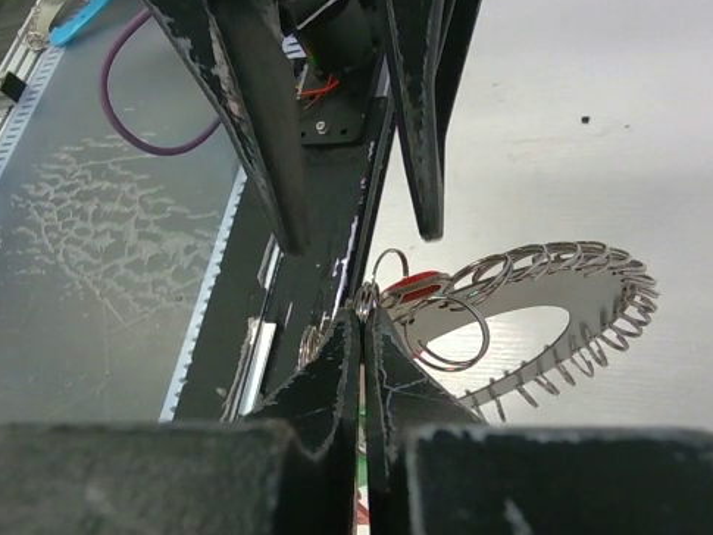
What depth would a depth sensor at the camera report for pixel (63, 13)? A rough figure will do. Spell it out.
Seventy-four centimetres
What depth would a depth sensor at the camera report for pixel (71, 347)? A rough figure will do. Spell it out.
Fifty centimetres
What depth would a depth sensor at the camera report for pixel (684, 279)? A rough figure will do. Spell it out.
Thirty-three centimetres
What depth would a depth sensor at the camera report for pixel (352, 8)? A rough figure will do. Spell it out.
Forty-seven centimetres
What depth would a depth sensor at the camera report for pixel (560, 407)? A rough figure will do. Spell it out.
Thirty-three centimetres
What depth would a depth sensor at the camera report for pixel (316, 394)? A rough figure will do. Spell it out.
Nine centimetres
